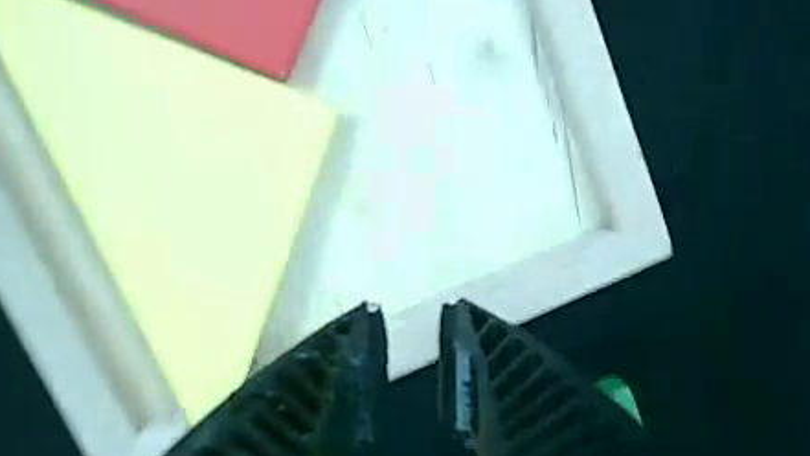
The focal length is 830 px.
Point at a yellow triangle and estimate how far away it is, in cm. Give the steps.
Position in the image: (184, 157)
Endpoints: (70, 192), (277, 84)
Size in pixels = sqrt((277 - 70)**2 + (192 - 84)**2) = 233 px
Physical size ~ 4.2 cm
Depth = focal length * physical size / size in pixels = 830 * 4.2 / 233 = 15.0 cm
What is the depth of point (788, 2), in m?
0.179
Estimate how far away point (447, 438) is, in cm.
17.8
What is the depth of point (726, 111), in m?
0.180
